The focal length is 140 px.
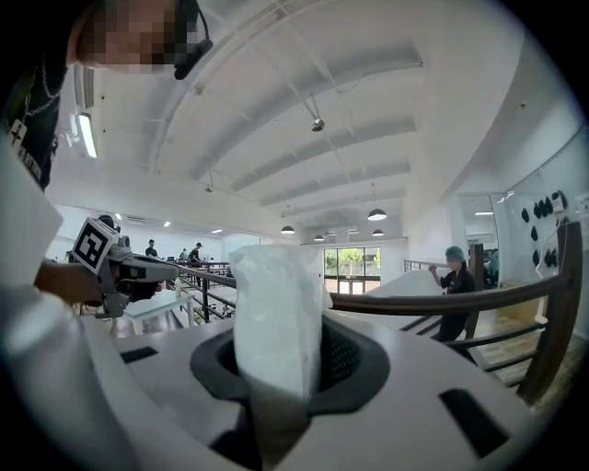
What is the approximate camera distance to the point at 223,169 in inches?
135.09

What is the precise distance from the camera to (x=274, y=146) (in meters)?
2.84

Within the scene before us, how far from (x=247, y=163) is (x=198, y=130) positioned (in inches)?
59.18

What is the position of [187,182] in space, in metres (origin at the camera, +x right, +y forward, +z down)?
(-3.118, 3.275, -1.582)

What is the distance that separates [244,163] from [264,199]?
6.952 feet

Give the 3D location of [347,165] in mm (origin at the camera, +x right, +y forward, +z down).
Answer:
(1408, 3390, -1955)

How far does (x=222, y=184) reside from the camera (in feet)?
13.43

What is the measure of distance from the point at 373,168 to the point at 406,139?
1281 mm

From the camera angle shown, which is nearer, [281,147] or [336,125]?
[336,125]

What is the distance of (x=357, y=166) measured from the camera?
133.65 inches

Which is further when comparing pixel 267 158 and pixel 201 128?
pixel 267 158

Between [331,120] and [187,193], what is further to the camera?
[187,193]

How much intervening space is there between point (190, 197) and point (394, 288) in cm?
550.1

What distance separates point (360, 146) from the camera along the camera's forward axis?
2673mm

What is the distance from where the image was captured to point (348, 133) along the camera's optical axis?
2430 millimetres

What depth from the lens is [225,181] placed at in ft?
13.27

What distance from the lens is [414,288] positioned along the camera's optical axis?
1358 millimetres
